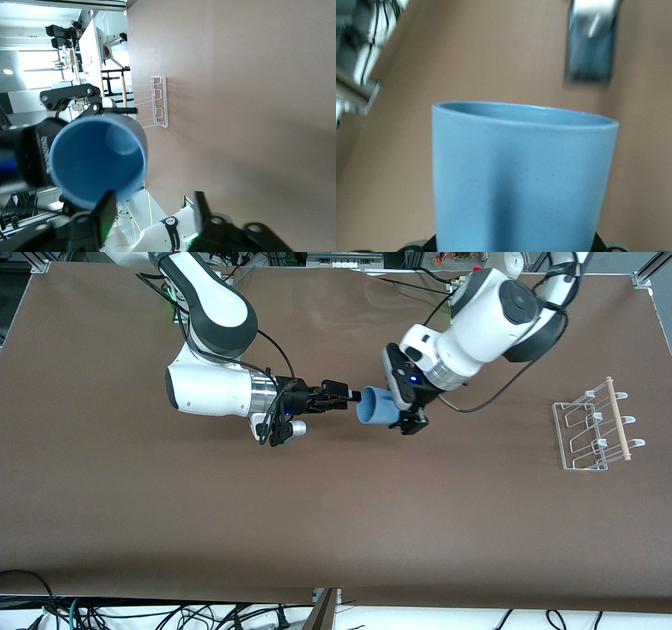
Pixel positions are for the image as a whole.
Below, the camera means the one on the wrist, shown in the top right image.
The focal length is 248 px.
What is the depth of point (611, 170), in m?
0.49
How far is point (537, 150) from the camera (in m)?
0.08
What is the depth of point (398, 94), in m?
0.54
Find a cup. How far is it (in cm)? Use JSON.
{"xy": [522, 190], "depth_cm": 8.4}
